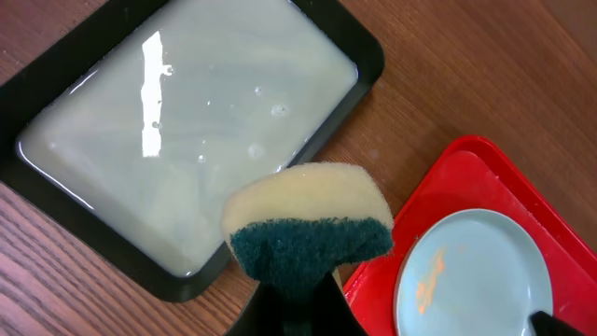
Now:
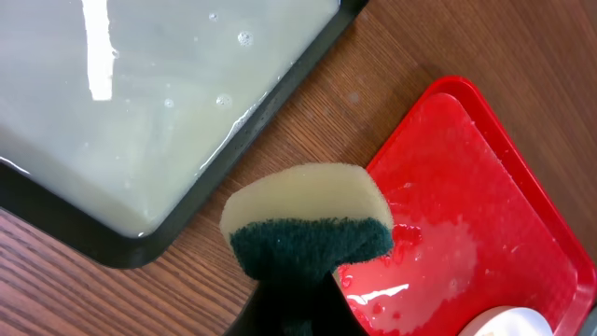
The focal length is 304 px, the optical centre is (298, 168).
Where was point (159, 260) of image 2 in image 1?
[199, 299]
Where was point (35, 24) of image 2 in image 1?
[124, 107]
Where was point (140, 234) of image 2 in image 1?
[187, 274]
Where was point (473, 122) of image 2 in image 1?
[497, 177]
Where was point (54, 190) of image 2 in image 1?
[122, 234]
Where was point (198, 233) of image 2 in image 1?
[235, 276]
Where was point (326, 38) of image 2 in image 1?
[347, 105]
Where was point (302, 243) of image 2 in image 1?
moved
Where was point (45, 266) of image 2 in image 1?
[108, 300]
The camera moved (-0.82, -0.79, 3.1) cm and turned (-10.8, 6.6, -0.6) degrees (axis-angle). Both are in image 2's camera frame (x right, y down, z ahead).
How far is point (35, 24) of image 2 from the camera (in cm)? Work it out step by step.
Match in image 1: (124, 107)
Lens distortion: small
With the camera's turn undone = (124, 107) rotated by (10.8, -6.6, 0.6) degrees = (62, 34)
Disparity in x = 62 - 35 = 27 px
Pixels from centre = 62 - 298 = -236 px
Depth = (focal length · move right - pixels from centre · move ahead) / disparity = (304 · (-0.82) - (-236) · 3.1) / 27 = (-249.28 - (-731.6)) / 27 = 482.32 / 27 = 17.9 cm
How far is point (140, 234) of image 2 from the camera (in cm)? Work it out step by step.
Match in image 1: (187, 274)
Lens distortion: small
With the camera's turn undone = (187, 274) rotated by (10.8, -6.6, 0.6) degrees = (151, 215)
Disparity in y = 215 - 234 = -19 px
Pixels from centre = 215 - 168 = 47 px
Depth = (focal length · move down - pixels from centre · move ahead) / disparity = (304 · (-0.79) - 47 · 3.1) / (-19) = (-240.16 - 145.7) / (-19) = -385.86 / (-19) = 20.3 cm
